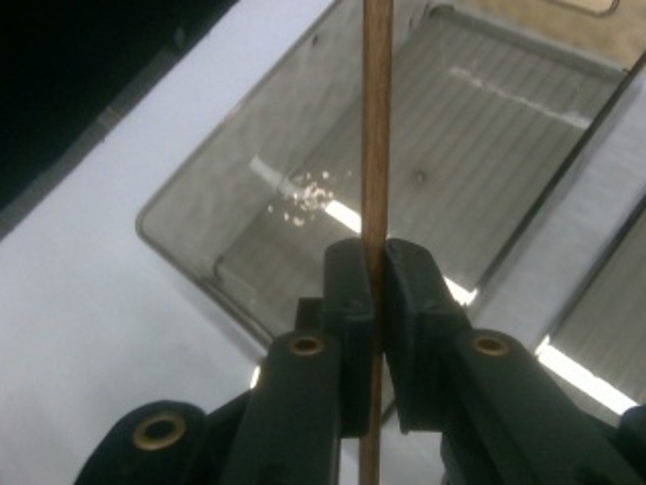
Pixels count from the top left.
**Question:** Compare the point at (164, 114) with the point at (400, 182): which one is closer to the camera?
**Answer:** the point at (400, 182)

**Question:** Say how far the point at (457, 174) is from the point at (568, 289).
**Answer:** 9.0 cm

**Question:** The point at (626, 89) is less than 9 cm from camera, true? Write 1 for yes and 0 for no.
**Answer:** 0

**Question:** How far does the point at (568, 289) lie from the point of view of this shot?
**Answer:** 22.6 cm

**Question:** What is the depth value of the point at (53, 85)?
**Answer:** 104.4 cm

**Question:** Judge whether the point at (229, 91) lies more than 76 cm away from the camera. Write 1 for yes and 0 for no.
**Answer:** 0

